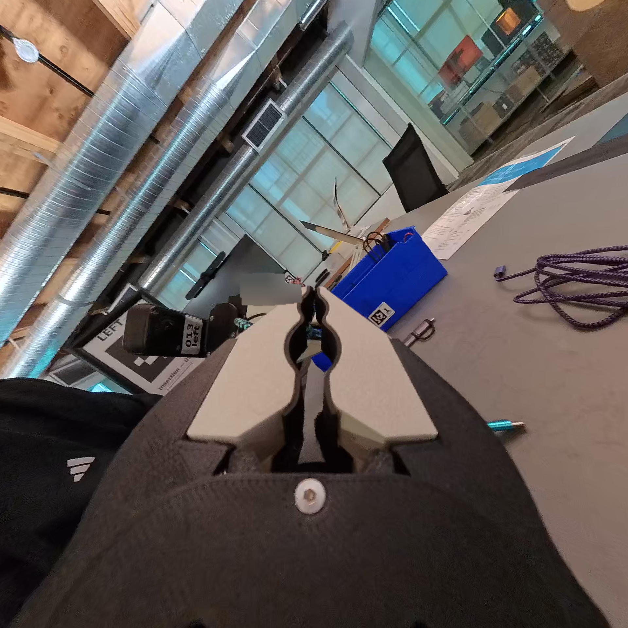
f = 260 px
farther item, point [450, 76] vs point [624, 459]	Point [450, 76]
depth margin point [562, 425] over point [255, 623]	128 mm
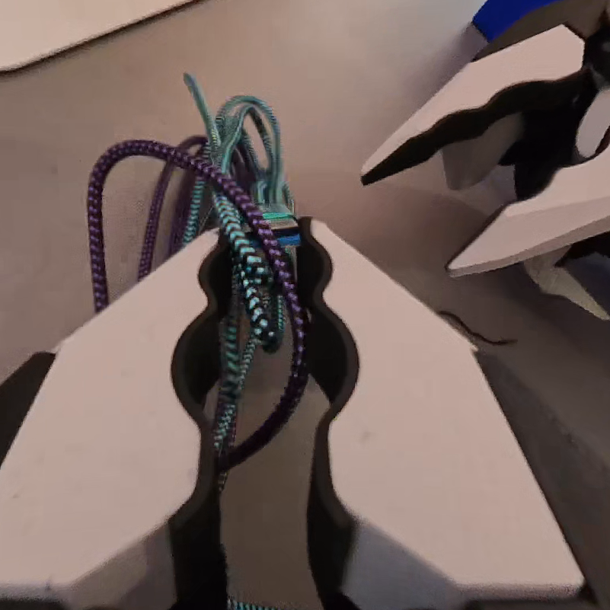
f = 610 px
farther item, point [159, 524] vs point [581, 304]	Point [581, 304]
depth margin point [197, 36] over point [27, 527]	231 mm
